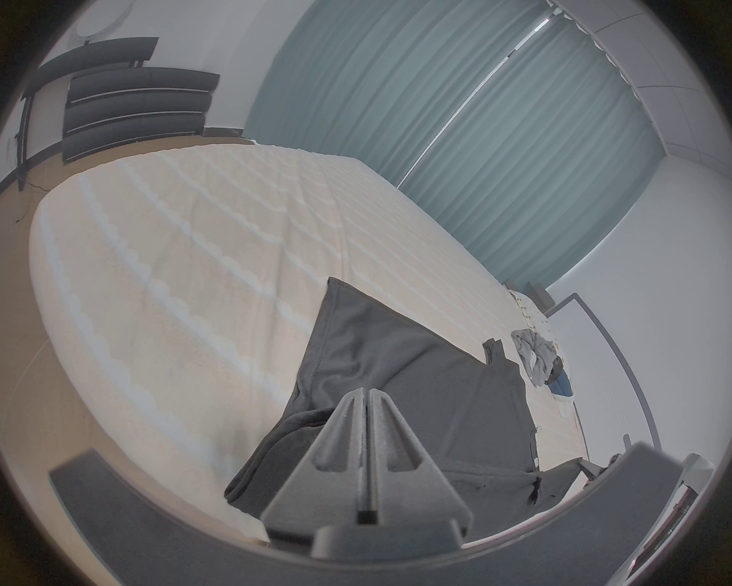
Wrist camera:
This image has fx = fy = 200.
1. Find the distance between the point at (515, 288) and the camera.
About 5.0 ft
2. depth from camera for the point at (468, 250)
About 5.1 ft
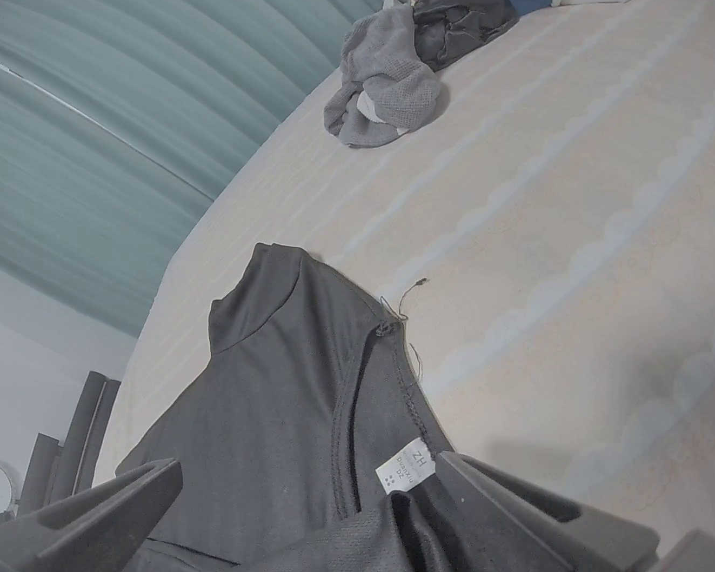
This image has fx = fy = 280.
3. Find the distance between the point at (260, 289) and the camera.
About 1.0 ft
4. depth from camera for the point at (416, 341)
About 0.6 ft
